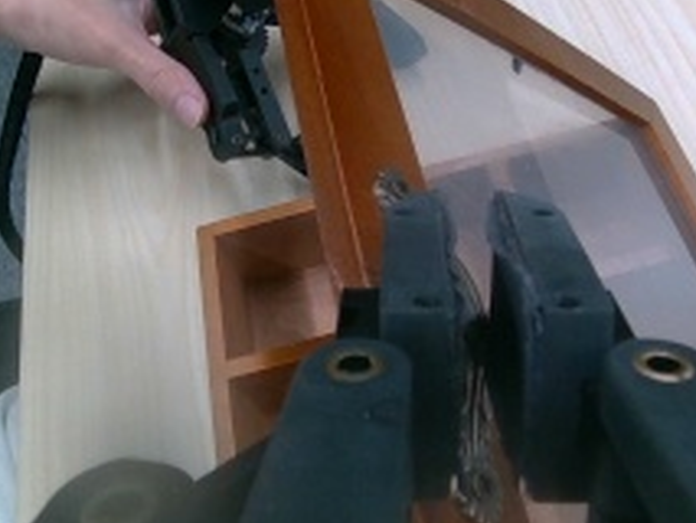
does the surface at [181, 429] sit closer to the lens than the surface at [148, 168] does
yes

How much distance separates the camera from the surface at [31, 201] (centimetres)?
approximately 39.6 centimetres

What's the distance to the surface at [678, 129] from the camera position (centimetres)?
approximately 34.6 centimetres

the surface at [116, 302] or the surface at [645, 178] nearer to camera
the surface at [645, 178]

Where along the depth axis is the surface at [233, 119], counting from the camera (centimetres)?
approximately 32.2 centimetres

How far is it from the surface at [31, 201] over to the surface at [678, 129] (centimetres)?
approximately 34.4 centimetres

